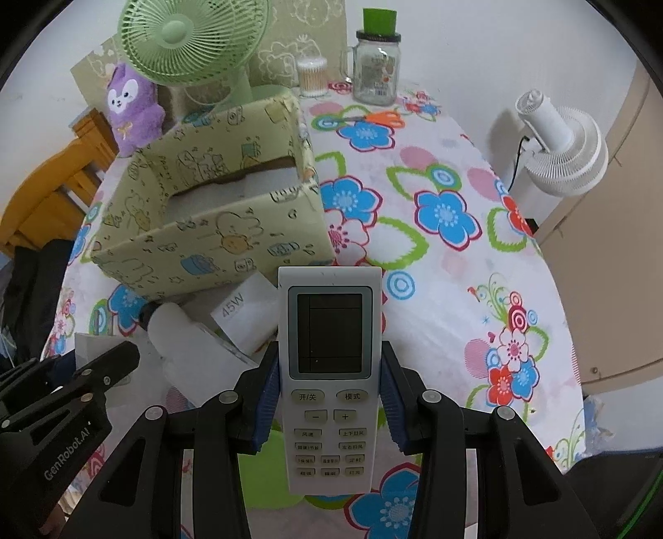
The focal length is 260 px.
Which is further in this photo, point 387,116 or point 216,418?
point 387,116

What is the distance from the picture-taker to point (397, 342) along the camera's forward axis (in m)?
0.20

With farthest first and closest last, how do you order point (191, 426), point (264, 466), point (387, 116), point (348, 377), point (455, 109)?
1. point (455, 109)
2. point (387, 116)
3. point (264, 466)
4. point (348, 377)
5. point (191, 426)

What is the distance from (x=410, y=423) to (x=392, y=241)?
197mm

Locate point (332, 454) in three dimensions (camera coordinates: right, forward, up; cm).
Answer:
(0.1, 10.0, -7.9)

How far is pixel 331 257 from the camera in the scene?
213 millimetres

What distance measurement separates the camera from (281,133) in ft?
0.78

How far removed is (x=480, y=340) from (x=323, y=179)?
0.781 feet

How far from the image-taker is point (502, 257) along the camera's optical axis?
22.9 centimetres

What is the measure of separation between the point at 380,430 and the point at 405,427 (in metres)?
0.13

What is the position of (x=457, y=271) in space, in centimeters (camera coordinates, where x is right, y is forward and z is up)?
(12.4, 22.5, 1.2)

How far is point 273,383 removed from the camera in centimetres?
9.2

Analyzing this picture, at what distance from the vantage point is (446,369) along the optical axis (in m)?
0.19

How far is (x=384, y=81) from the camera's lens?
30.8cm

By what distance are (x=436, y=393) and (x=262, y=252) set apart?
15.3cm

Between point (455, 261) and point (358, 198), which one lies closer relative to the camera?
point (455, 261)

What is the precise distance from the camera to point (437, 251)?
9.25 inches

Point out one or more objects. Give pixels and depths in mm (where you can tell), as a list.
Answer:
- white fan [563, 145]
- white air-conditioner remote [329, 373]: 102 mm
